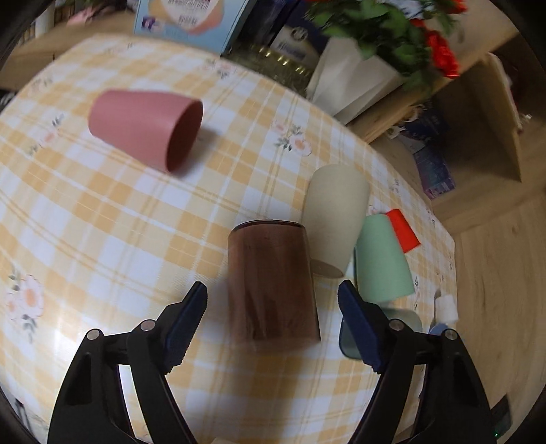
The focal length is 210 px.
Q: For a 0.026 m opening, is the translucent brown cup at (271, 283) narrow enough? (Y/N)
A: N.
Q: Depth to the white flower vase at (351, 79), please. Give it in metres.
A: Roughly 0.287 m from the viewpoint.
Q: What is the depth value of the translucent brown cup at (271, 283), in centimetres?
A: I'd say 13.3 cm.
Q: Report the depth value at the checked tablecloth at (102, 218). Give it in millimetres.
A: It's about 142 mm away.
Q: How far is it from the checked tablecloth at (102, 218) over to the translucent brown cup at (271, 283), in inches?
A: Approximately 6.1 in.
